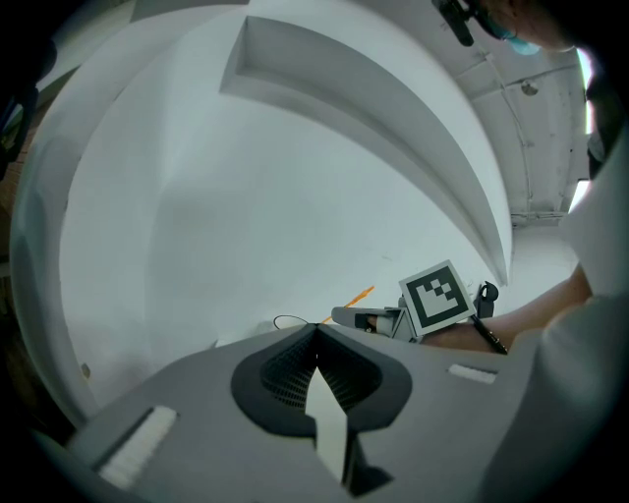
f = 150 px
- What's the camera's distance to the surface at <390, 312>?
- About 0.164 m.
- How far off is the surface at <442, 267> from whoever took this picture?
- About 0.136 m.
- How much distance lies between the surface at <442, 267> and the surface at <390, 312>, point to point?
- About 0.081 m.
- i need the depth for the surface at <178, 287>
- About 0.235 m.
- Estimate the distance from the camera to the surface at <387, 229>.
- About 0.410 m.
